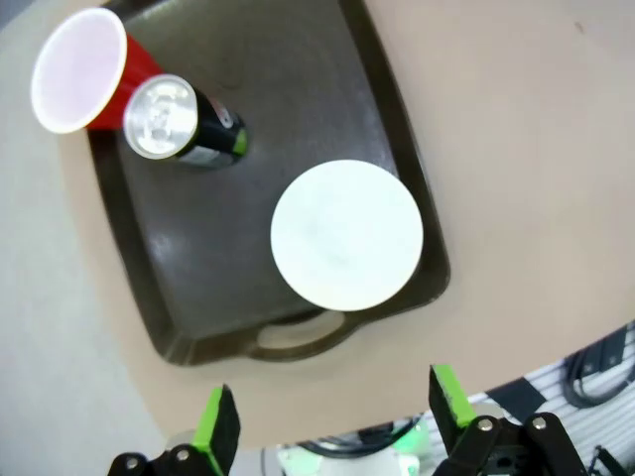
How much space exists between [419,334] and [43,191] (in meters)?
0.43

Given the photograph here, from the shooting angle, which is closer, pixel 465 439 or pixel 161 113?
pixel 465 439

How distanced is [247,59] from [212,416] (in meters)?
0.28

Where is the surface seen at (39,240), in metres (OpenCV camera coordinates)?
(-0.312, -0.006, 0.333)

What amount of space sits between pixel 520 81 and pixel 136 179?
389 mm

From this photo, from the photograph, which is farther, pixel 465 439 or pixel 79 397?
pixel 79 397

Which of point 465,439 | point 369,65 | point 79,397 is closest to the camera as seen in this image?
point 465,439

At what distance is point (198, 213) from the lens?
314mm

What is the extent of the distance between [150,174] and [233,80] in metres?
0.12

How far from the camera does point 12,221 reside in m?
0.33

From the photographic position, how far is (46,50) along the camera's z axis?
19.5cm

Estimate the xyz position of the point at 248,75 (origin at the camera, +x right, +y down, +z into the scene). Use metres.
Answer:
(-0.054, -0.149, 0.289)

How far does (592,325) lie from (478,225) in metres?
0.20

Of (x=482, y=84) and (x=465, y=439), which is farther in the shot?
(x=482, y=84)

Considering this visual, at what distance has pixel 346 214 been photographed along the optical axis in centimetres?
25.1

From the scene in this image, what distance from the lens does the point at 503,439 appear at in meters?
0.08

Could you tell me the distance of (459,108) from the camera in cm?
30.2

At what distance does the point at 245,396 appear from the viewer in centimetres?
34.5

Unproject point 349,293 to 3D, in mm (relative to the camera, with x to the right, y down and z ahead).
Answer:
(29, 34, 259)

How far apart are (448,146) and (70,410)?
1.849ft

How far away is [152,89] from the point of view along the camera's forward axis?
20.0 centimetres

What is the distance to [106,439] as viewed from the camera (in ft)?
1.27

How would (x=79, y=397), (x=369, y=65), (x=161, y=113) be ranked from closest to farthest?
(x=161, y=113), (x=369, y=65), (x=79, y=397)
